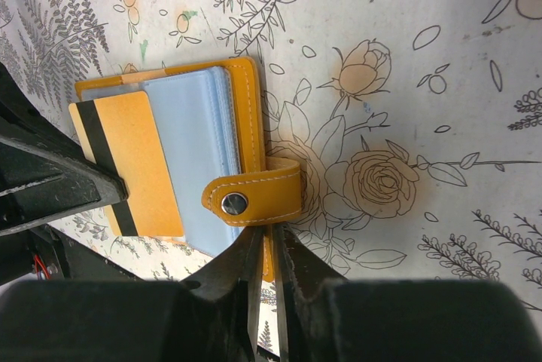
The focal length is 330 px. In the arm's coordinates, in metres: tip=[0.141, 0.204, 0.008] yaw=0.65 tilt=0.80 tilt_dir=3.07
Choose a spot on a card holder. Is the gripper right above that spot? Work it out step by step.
Card holder: at (252, 113)
Where the gripper would land: (276, 220)
Offset right in the picture ≈ -0.007 m
Offset up in the picture ≈ 0.050 m
Picture right, in the arm's axes = (cos(yaw), sin(yaw)) = (cos(0.65), sin(0.65)) = (0.796, 0.605)
Picture up, in the arm's axes = (-sin(yaw), cos(yaw)) = (-0.605, 0.796)
Move = offset right · picture right + offset up · picture up = -0.007 · (0.796, 0.605) + 0.050 · (-0.605, 0.796) = (-0.036, 0.036) m
Target = tip + move = (0.141, 0.204) + (-0.036, 0.036) = (0.105, 0.240) m
Distance to move = √((-0.036)² + 0.036²) = 0.051 m
Lined up (within 0.02 m)? 0.051 ≥ 0.02, so no
